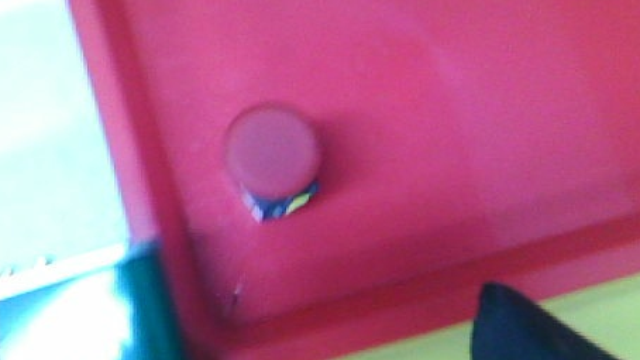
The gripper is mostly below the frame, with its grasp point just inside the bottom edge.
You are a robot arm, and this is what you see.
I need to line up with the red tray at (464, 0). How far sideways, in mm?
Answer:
112 mm to the right.
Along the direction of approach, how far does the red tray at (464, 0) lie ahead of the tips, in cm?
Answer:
Approximately 25.8 cm.
